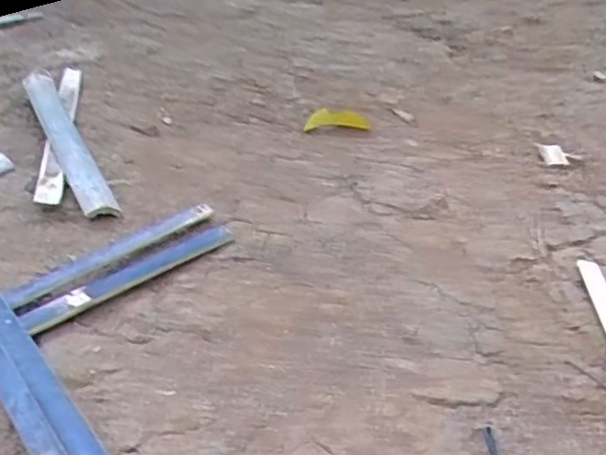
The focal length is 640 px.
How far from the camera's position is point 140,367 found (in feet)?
2.03

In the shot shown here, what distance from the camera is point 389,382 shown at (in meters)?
0.60

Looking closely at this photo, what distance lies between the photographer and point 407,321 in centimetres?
65.8

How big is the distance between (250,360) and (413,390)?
15.8 centimetres

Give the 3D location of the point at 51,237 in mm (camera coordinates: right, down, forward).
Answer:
(-308, 12, 783)

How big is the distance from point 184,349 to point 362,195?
334 millimetres

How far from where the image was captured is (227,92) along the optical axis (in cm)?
109.0

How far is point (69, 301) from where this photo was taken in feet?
2.16

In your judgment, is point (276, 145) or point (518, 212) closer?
point (518, 212)

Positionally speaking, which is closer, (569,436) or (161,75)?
(569,436)

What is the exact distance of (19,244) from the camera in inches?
30.31

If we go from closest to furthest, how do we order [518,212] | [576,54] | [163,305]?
[163,305], [518,212], [576,54]

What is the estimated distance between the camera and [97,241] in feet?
2.56

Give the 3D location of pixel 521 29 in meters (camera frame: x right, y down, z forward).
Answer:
(0.461, -0.417, 1.352)

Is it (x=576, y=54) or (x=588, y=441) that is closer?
(x=588, y=441)

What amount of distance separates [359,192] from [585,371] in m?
0.36

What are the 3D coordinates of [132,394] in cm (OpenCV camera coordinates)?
(-15.9, 15.6, 59.7)

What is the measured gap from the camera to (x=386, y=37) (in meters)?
1.30

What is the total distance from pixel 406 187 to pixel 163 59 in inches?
21.40

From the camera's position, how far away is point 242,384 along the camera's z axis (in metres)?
0.60

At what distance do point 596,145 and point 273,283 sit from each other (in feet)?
1.94

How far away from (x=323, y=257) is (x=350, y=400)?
0.20 metres

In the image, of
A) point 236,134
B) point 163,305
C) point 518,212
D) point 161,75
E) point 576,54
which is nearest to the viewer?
point 163,305
